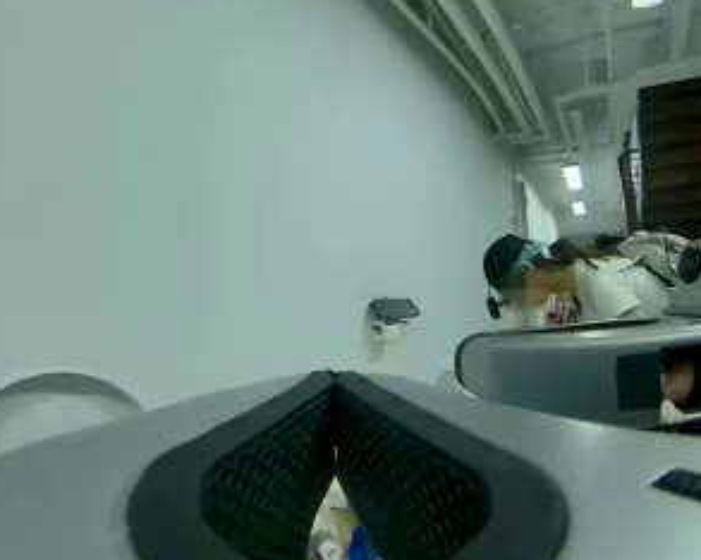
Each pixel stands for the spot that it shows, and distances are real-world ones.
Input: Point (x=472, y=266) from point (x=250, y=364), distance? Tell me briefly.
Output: About 186.4 cm apart.
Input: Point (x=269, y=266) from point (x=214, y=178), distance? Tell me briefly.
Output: About 29.8 cm apart.
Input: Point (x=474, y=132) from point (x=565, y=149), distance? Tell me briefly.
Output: About 185.2 cm apart.
